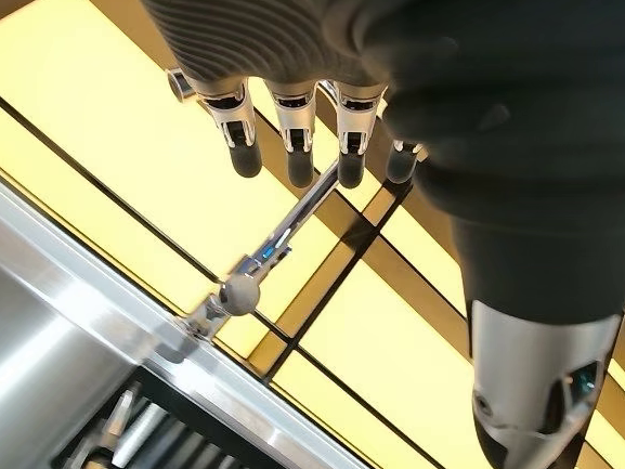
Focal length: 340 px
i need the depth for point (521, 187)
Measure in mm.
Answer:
56 millimeters.
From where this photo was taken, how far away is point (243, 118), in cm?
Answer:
14.2 centimeters.
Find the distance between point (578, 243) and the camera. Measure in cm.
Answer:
5.7 centimeters.
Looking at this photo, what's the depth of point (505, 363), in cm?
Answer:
7.4 centimeters.
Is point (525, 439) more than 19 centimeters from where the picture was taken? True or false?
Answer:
False.
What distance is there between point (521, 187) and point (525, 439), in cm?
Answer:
6.5 centimeters.
